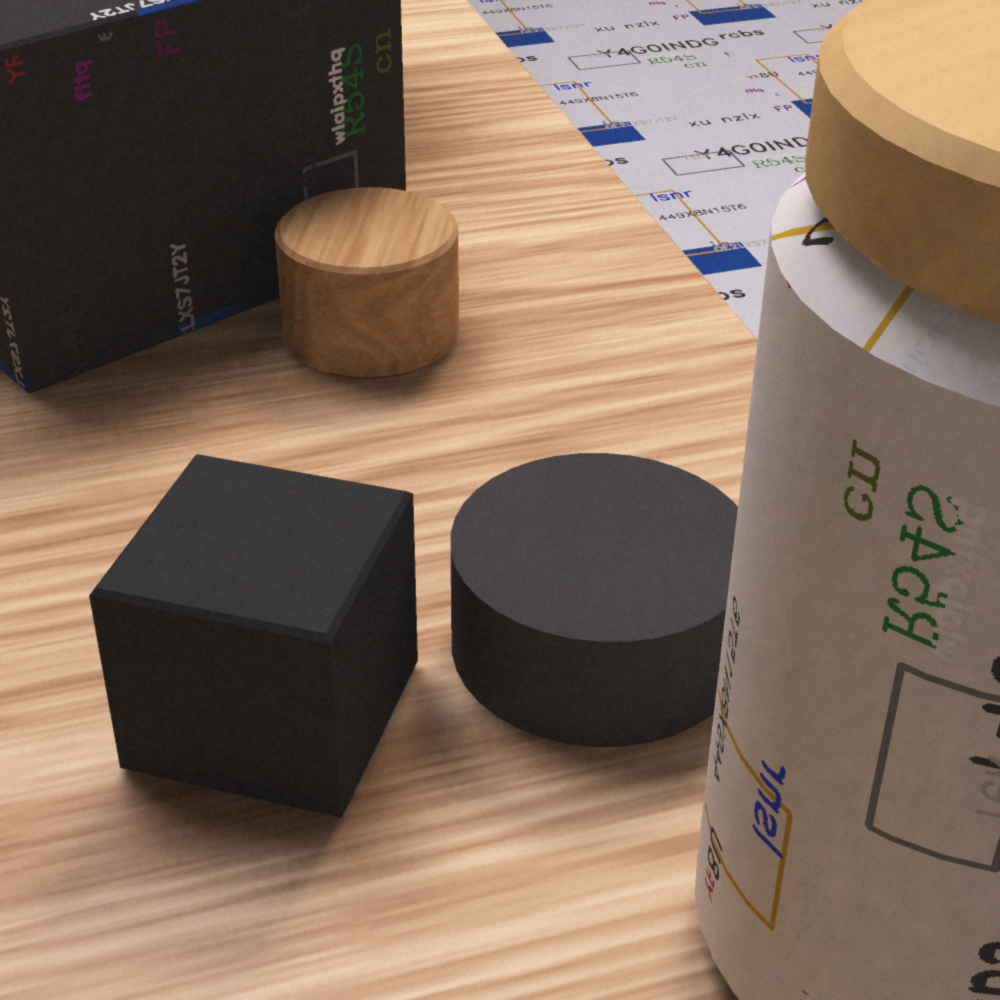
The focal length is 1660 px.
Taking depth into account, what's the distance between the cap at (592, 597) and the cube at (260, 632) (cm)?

roughly 5.2 centimetres

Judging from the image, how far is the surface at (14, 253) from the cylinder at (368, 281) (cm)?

roughly 6.6 centimetres

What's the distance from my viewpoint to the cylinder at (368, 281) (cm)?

roughly 32.0 centimetres

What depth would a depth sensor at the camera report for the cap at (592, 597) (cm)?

roughly 24.6 centimetres

